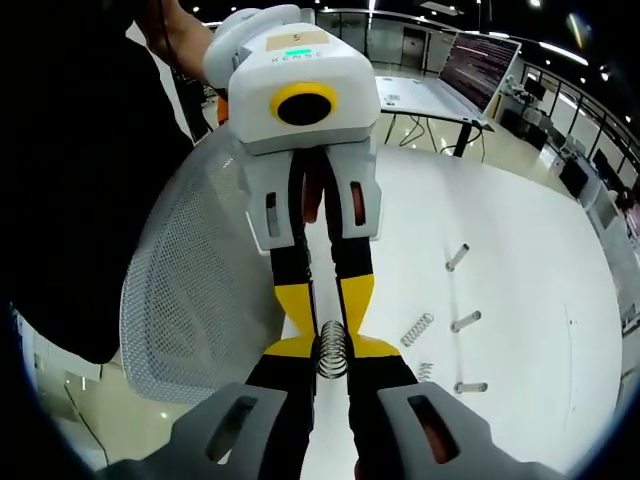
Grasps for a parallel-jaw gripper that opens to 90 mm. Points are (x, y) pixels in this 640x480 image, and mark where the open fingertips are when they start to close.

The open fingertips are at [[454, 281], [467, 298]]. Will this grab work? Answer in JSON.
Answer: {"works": false, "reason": "misses"}

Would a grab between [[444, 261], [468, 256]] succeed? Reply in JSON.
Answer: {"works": true}

